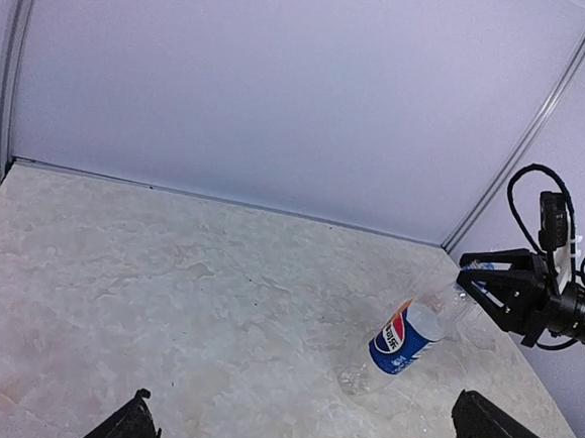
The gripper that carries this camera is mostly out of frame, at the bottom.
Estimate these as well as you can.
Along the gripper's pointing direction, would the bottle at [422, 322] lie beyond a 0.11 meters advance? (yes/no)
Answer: yes
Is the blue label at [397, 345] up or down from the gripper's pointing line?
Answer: down
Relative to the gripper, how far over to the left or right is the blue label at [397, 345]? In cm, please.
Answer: 11.2 centimeters right
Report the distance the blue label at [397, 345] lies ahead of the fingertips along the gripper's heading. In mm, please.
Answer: around 231 millimeters
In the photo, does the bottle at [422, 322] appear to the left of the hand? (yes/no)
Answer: no
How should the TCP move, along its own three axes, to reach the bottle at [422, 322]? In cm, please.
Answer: 13.7 centimeters right / 15.6 centimeters down / 23.4 centimeters forward
